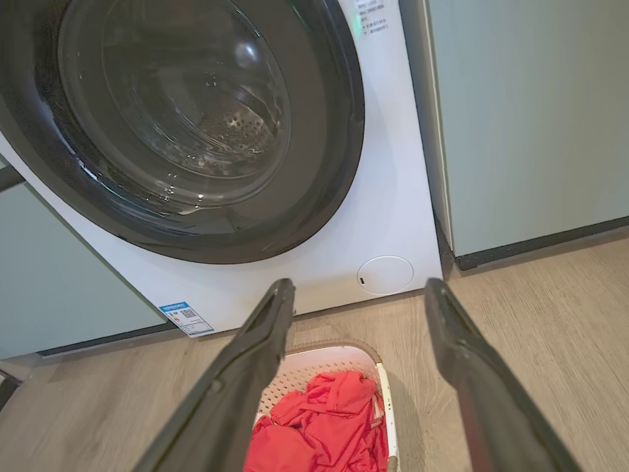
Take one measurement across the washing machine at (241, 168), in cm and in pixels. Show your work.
Actual size ~ 62.2 cm
Edge pixels: (15, 168), (424, 168)
Apparent size = 424 - 15 = 409 px
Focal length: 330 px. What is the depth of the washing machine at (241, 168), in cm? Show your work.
Distance = focal length * actual size / apparent size = 330 * 62.2 / 409 = 50.2 cm
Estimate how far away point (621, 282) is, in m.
0.586
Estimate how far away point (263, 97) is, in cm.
43.8
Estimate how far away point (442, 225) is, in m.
0.615
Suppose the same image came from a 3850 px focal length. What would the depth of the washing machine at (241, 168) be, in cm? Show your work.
Distance = focal length * actual size / apparent size = 3850 * 62.2 / 409 = 585.5 cm
